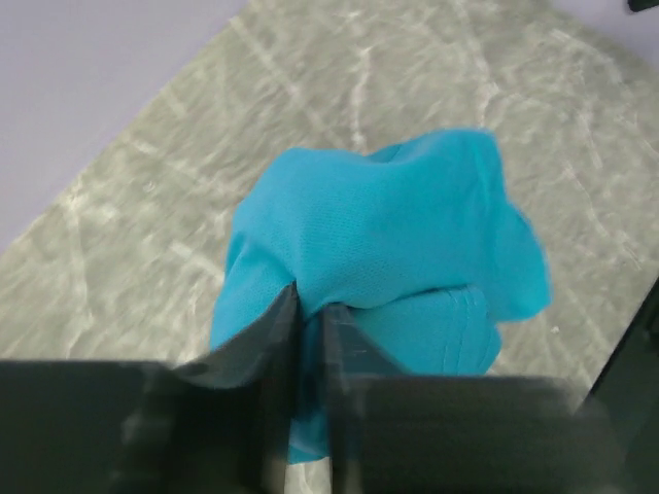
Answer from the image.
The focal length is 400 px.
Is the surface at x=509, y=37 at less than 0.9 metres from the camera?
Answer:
Yes.
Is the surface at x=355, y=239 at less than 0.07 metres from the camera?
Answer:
No.
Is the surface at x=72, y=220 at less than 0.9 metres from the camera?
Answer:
Yes.
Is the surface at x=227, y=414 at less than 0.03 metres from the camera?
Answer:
No.
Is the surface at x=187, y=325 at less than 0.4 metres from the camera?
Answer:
No.
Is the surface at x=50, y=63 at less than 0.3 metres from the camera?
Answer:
No.
